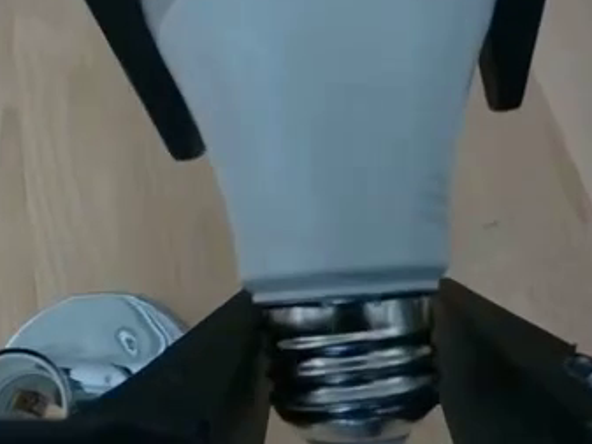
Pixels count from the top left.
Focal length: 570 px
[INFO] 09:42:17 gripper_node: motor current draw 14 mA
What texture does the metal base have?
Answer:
It has spiral screw ridges running around it.
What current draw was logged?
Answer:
The logged motor current draw was 14 mA.
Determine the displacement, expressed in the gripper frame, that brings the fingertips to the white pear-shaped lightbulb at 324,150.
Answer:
Left by 0.7 cm, up by 3.5 cm, back by 1.4 cm
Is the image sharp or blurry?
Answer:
Blurry
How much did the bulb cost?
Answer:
Can't tell from a photo.
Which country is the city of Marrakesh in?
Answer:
Marrakesh is in Morocco.
